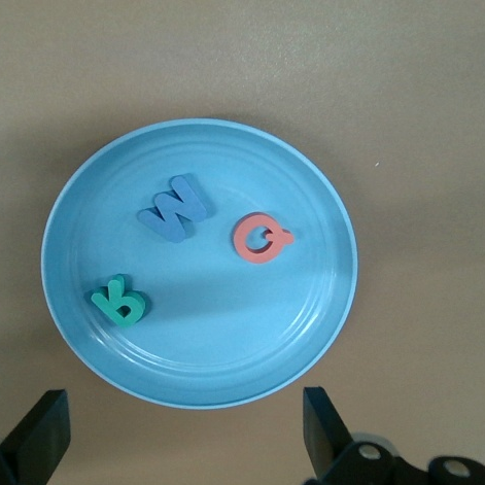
The horizontal offset in the image from the tool tip to the blue plate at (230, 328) is 2.4 cm to the right.
From where the picture was taken, the blue plate is about 28.4 cm away.
